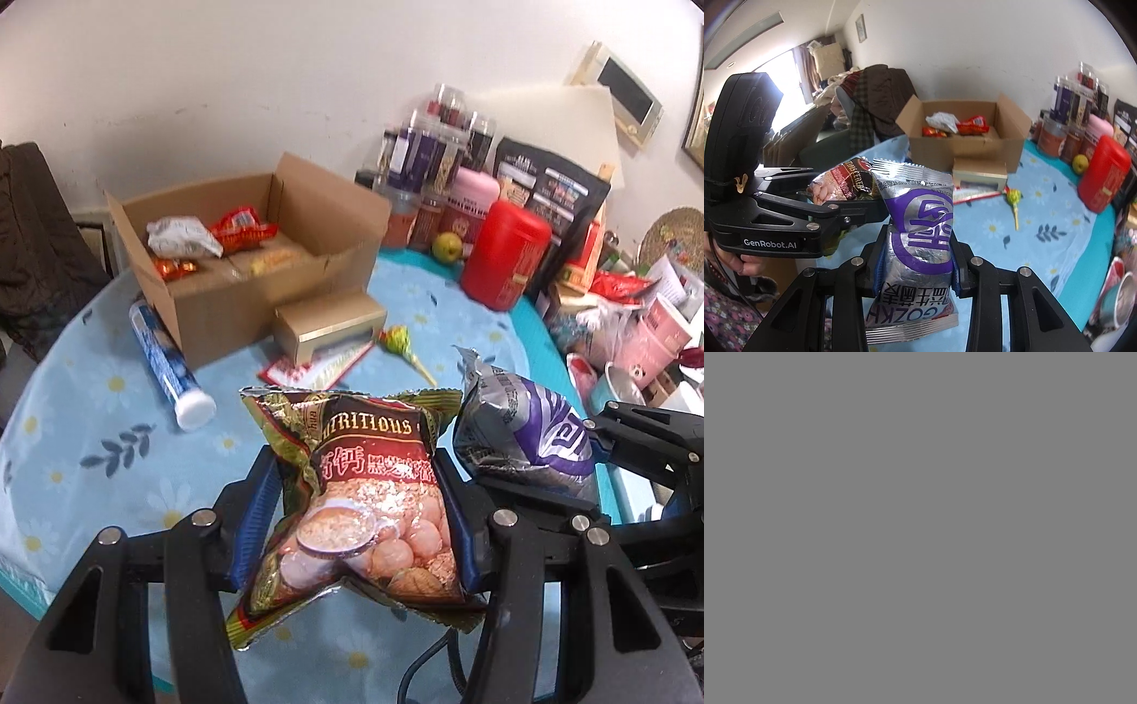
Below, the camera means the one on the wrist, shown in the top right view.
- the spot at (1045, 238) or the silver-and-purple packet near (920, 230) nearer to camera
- The silver-and-purple packet near (920, 230).
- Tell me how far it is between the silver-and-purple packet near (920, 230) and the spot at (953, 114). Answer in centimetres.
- 47.3 centimetres.
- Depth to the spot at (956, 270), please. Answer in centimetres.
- 7.2 centimetres.
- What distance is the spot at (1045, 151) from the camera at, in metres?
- 0.352 metres.
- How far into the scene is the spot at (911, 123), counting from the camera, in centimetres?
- 34.4 centimetres.
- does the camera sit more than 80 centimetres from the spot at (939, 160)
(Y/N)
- N.
